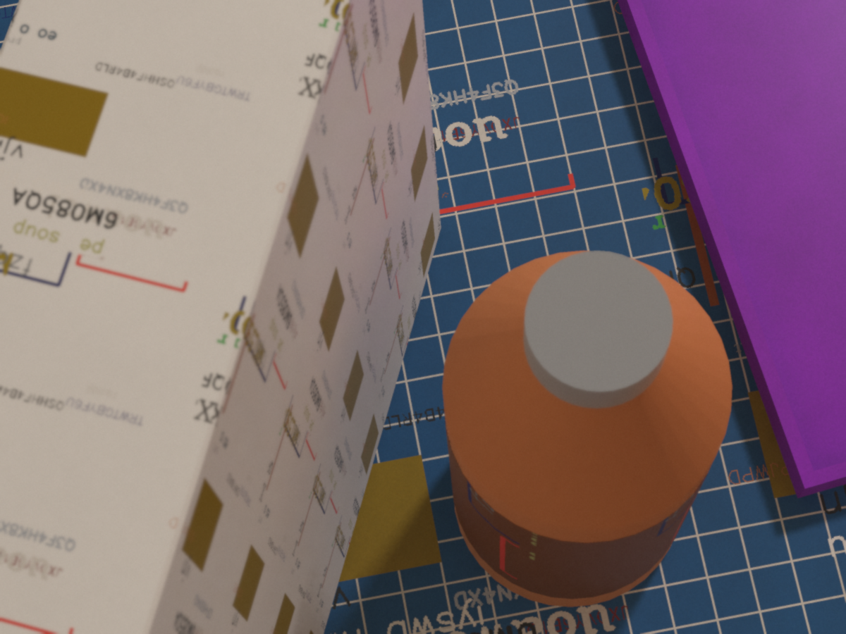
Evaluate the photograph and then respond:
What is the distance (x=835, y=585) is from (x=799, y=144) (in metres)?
0.134

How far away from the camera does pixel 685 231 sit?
0.547 meters

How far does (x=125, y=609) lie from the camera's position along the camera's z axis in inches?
11.67

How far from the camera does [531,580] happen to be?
0.483 meters

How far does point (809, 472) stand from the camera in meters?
0.510

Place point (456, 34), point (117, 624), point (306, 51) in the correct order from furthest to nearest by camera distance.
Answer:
point (456, 34) → point (306, 51) → point (117, 624)

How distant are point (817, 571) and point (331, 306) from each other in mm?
195

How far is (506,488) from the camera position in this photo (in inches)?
15.93

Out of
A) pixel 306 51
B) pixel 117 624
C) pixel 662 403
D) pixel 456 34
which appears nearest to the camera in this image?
pixel 117 624

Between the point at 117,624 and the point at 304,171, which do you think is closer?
the point at 117,624

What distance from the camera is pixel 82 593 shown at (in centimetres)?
29.8

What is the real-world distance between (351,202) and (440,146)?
0.584 feet

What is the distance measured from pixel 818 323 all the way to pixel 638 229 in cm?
6.0

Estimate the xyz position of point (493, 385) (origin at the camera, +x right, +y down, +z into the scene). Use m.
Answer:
(0.015, 0.015, 0.397)

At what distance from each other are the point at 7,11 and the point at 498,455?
265 mm

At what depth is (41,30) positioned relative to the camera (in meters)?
0.329

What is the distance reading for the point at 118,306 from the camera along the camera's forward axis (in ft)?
1.025

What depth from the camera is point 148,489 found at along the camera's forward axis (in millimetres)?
303

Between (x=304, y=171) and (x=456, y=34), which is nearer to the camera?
(x=304, y=171)

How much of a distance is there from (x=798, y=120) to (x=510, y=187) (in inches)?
3.54

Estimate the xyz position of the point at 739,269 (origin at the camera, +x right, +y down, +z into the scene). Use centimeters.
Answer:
(9.2, -1.4, 52.9)

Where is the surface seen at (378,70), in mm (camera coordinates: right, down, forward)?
(-9, -51, 376)

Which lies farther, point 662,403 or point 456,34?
point 456,34
